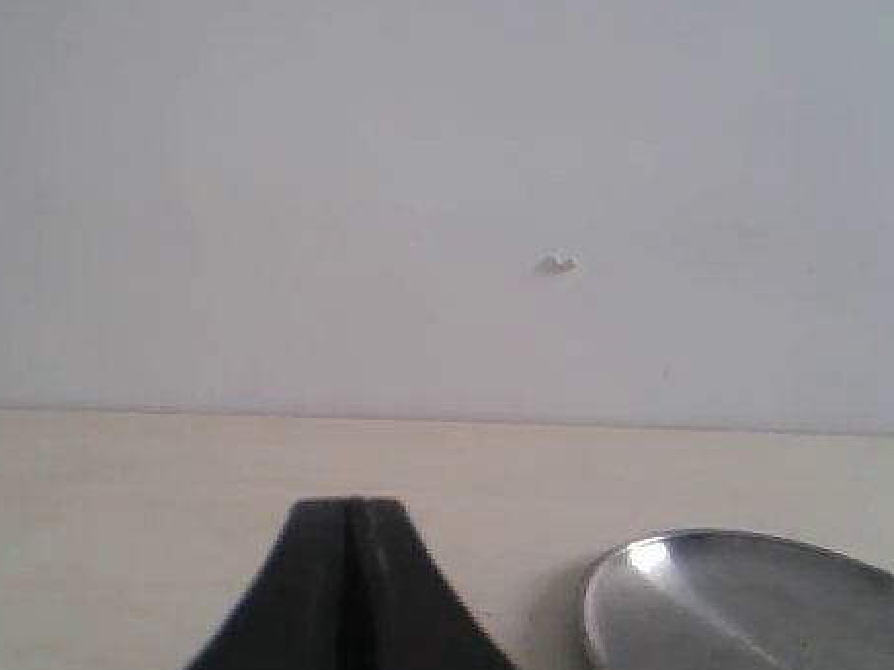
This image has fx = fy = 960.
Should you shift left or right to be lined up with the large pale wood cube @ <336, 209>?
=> Not in the image
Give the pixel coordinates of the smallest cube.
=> Not in frame
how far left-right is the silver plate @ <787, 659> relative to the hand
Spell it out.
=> Twenty-one centimetres right
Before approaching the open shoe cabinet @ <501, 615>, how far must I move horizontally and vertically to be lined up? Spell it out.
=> Not visible
